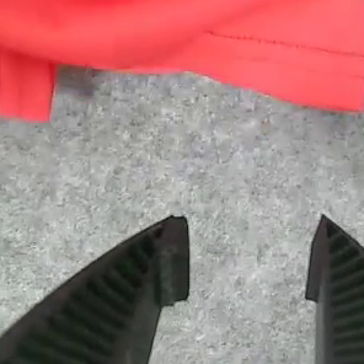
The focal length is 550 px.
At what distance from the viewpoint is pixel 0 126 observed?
0.201 metres

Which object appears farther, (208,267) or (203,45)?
(208,267)

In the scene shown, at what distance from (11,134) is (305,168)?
0.352 ft

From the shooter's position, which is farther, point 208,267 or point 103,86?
point 208,267

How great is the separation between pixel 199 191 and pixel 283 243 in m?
0.039

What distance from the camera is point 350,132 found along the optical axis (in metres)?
0.200

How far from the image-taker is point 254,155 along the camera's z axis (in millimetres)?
204

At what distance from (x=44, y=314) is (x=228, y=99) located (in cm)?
11.8

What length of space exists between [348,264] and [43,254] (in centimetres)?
13.7

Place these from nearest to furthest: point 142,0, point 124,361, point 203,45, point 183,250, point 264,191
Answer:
point 124,361 → point 183,250 → point 142,0 → point 203,45 → point 264,191

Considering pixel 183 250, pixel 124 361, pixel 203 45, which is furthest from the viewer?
pixel 203 45

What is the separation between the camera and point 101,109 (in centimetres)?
19.9

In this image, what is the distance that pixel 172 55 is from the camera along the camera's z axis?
18.7cm

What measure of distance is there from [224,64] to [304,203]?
0.062 meters

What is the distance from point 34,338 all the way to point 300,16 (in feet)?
0.447

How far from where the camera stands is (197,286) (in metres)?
0.222

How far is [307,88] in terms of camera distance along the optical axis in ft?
0.629

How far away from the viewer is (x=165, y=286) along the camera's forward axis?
0.125m

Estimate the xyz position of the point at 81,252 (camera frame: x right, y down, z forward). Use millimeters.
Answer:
(-38, 27, 218)

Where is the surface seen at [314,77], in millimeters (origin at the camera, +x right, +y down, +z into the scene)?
(46, -37, 190)

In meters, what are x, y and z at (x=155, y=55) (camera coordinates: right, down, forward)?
(-0.009, -0.041, 0.180)

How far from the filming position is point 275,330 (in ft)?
0.750

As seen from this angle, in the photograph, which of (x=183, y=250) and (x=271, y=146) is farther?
(x=271, y=146)
